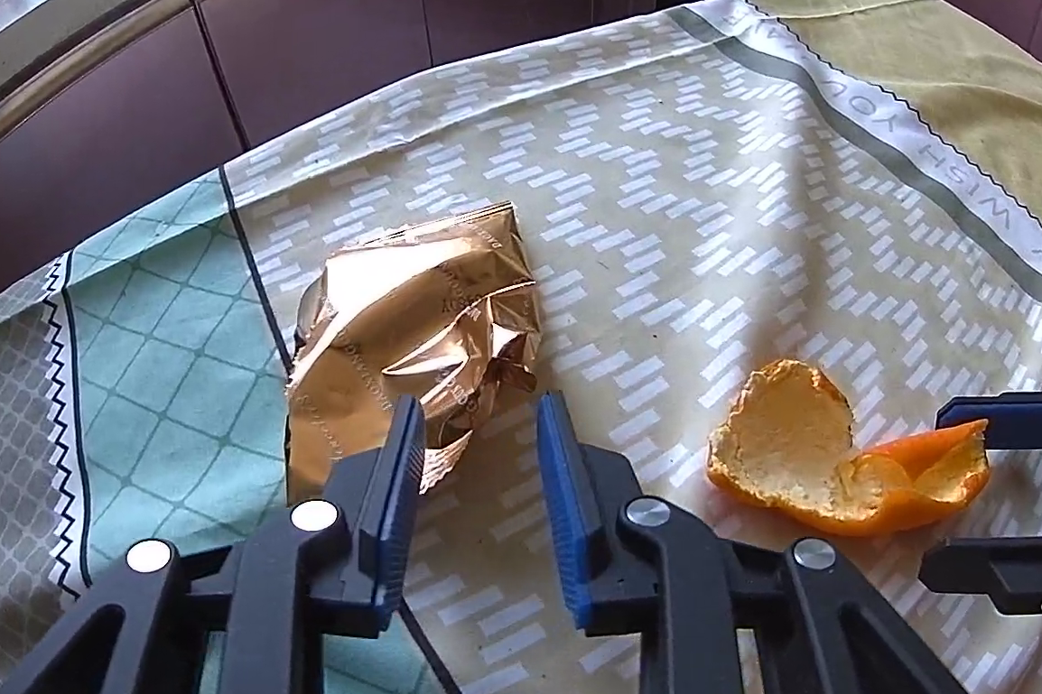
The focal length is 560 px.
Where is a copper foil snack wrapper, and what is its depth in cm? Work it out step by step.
Pixel: (429, 310)
Edge pixels: (294, 361), (539, 339)
Size in pixels = √((539 − 294)² + (361 − 339)²) = 246 px
Actual size ≈ 7.1 cm
Distance from the camera = focal length × actual size ÷ size in pixels = 560 × 7.1 ÷ 246 = 16.2 cm
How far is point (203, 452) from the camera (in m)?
0.15
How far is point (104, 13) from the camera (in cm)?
35.2
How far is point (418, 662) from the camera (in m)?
0.11
